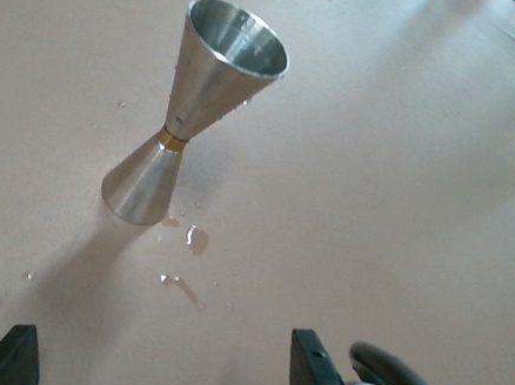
wrist view, how much up or down to line the jaws with the metal jigger @ x=221, y=79? Give it in cm.
=> About 10.1 centimetres up.
Along the approach vector, what's the offset from the TCP to the metal jigger @ x=221, y=79? Give it in cm.
=> Still 2.4 centimetres.
how much left or right till im lined up with the metal jigger @ x=221, y=79
Give it in cm.
=> 2.2 centimetres to the right to line up with the metal jigger @ x=221, y=79.
